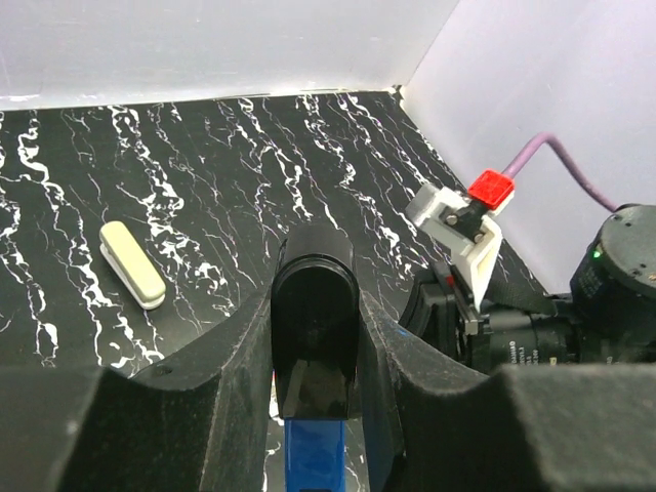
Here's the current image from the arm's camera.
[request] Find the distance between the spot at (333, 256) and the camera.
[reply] It's roughly 12.1 cm from the lens.
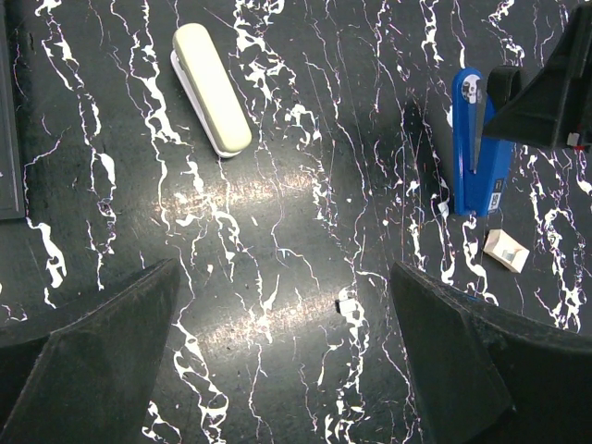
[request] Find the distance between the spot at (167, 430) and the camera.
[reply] It's roughly 31.2 cm from the lens.
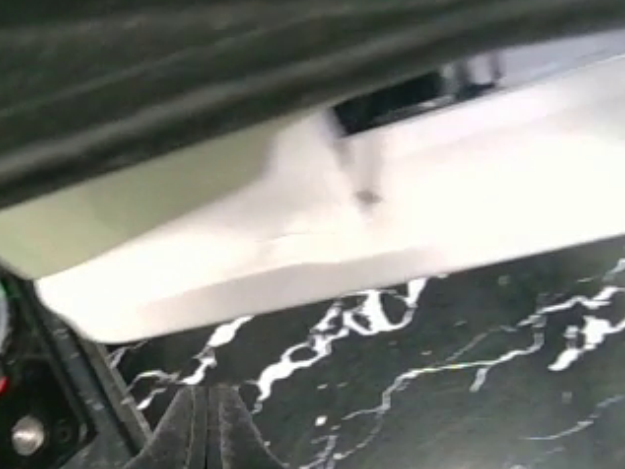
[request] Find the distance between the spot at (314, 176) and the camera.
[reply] It's roughly 7.7 cm from the lens.
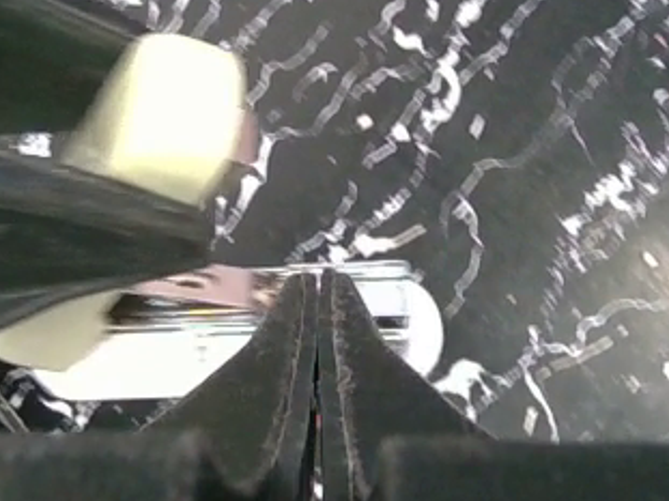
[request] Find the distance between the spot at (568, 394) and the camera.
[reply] It's roughly 38.1 cm from the lens.
